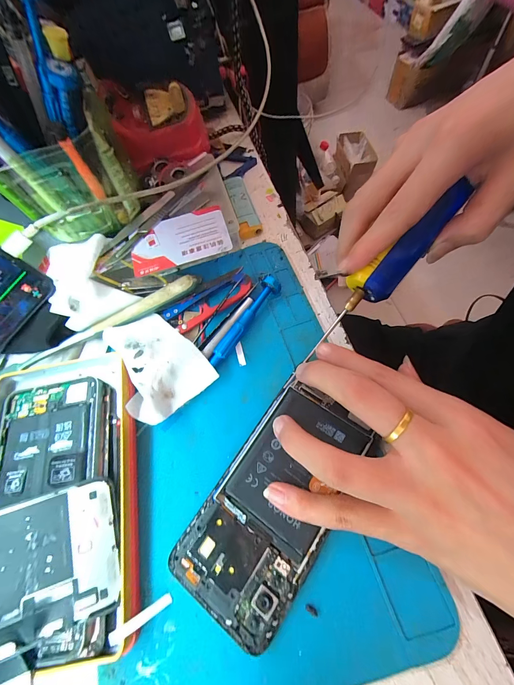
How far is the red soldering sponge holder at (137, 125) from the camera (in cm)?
27.9
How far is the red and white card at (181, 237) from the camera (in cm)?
24.3
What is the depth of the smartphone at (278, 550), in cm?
17.6
